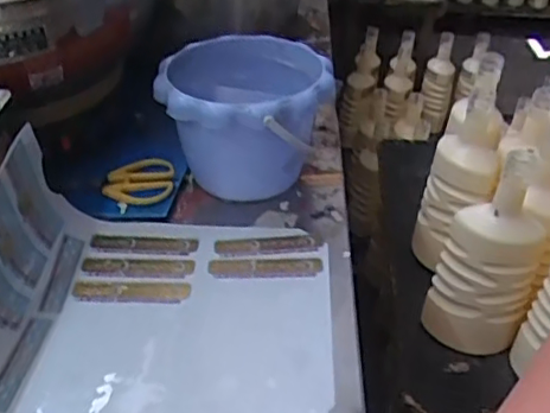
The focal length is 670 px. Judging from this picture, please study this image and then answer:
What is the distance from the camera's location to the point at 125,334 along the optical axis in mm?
485

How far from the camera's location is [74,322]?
1.636ft

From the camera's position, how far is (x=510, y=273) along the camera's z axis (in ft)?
2.464

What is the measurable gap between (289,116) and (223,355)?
19.9cm

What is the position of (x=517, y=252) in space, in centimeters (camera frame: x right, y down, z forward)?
(26.0, 4.9, 73.2)

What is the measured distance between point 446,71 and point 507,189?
1.431 metres

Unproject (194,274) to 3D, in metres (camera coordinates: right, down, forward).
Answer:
(-0.065, 0.056, 0.545)

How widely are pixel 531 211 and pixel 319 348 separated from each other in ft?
1.295

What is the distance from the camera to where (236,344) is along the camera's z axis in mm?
486

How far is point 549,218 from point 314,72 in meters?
0.354

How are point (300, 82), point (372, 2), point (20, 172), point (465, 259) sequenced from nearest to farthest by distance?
point (20, 172), point (300, 82), point (465, 259), point (372, 2)

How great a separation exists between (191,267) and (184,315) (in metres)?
0.053

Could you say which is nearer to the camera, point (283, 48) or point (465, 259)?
point (283, 48)

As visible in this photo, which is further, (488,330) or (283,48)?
(488,330)

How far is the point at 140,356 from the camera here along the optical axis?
466mm

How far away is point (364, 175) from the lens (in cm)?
148.5

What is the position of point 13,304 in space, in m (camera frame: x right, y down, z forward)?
(-0.200, 0.075, 0.506)

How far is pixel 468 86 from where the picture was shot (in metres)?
2.195

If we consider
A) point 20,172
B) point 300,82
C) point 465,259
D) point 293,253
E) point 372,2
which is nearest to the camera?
point 20,172

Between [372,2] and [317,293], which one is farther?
[372,2]

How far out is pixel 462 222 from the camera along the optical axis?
736 mm

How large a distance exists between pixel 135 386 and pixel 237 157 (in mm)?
214

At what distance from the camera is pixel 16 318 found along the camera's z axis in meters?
0.500
